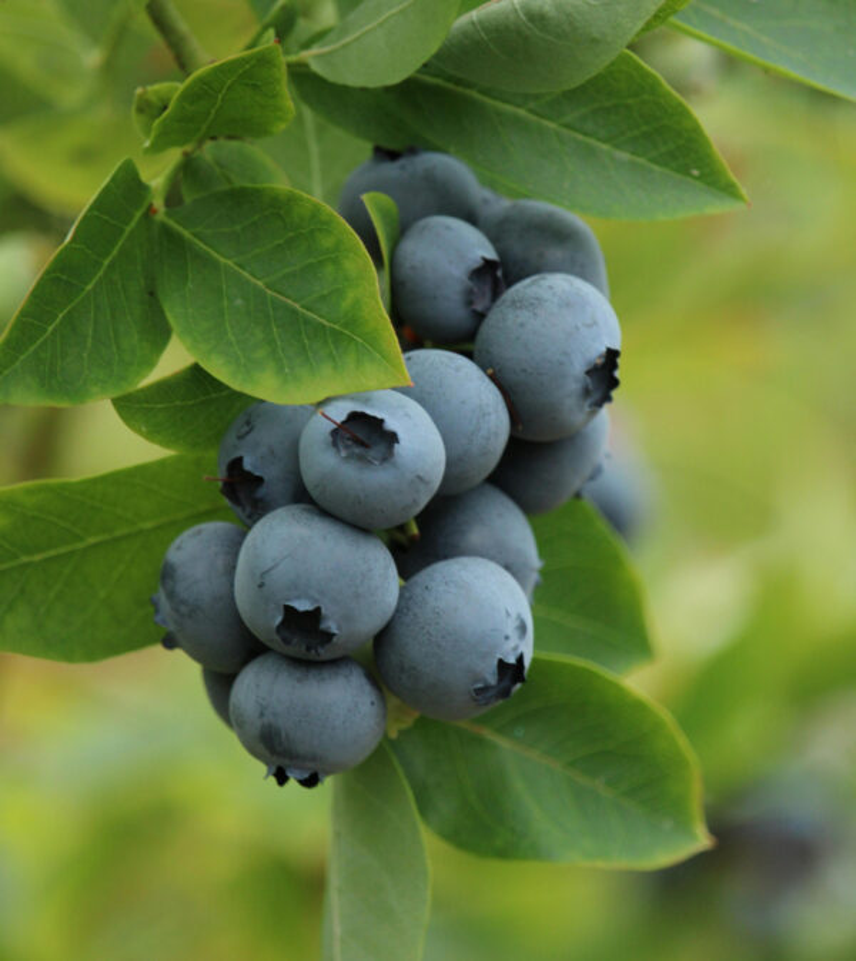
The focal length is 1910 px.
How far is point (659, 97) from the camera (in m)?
0.192
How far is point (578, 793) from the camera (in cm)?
20.9
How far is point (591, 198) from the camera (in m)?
0.194
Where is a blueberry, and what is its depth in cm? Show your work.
Position in the image: (314, 583)
Edge pixels: (240, 553), (391, 615)
Apparent size = √((391 - 240)² + (615 - 553)²) = 163 px
Actual size ≈ 1.5 cm
Depth = focal length × actual size / apparent size = 1910 × 1.5 / 163 = 17.6 cm
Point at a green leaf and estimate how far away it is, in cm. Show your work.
Position in the image: (554, 139)
Edge pixels: (301, 96), (738, 186)
Apparent size = √((738 - 301)² + (186 - 96)²) = 446 px
Actual size ≈ 4.6 cm
Depth = focal length × actual size / apparent size = 1910 × 4.6 / 446 = 19.7 cm
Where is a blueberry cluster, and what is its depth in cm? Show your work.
Position in the image: (405, 484)
Edge pixels: (264, 762), (547, 206)
Apparent size = √((547 - 264)² + (762 - 206)²) = 624 px
Actual size ≈ 6.0 cm
Depth = focal length × actual size / apparent size = 1910 × 6.0 / 624 = 18.4 cm
